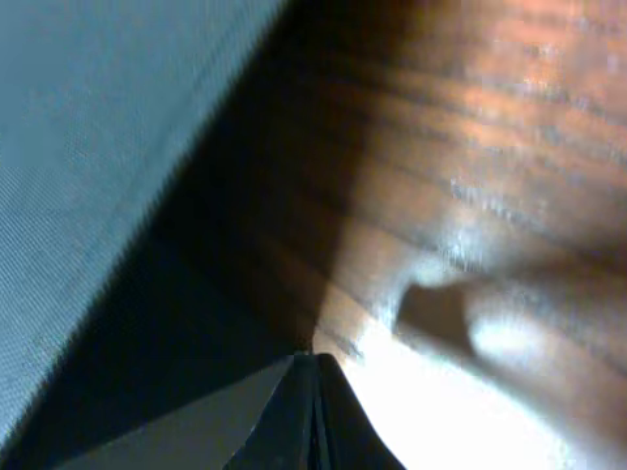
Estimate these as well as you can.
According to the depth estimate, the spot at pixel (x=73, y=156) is 7.6 centimetres from the camera.
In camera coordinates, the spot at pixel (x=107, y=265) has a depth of 6.4 centimetres.
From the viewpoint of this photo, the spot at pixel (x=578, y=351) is 8.3 centimetres away.
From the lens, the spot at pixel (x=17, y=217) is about 7.8 centimetres away.
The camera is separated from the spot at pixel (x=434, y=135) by 9.6 centimetres.
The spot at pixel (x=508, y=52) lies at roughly 8.5 centimetres from the camera.
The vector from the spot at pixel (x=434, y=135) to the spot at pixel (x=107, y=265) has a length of 7.2 centimetres.
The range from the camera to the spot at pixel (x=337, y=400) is 7.0 centimetres.
